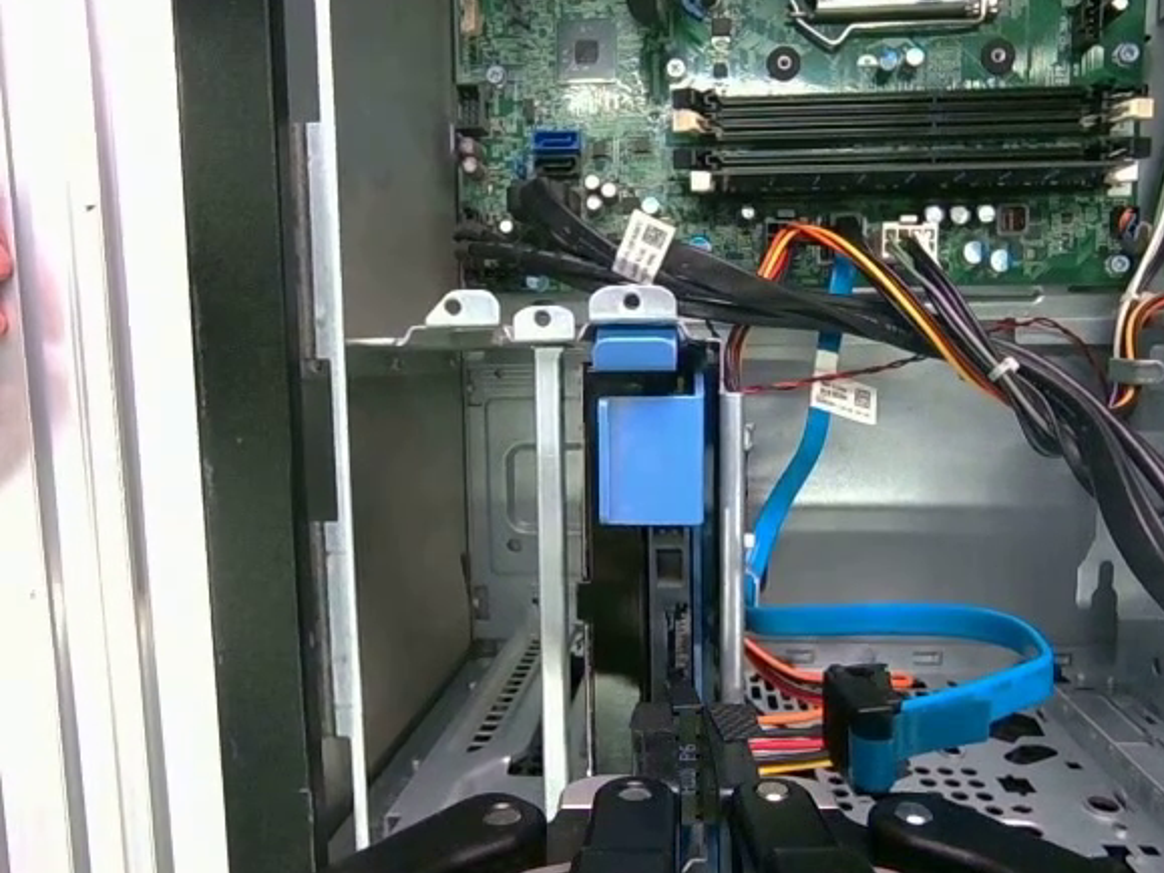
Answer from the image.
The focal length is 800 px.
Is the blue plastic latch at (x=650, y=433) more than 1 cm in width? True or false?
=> True.
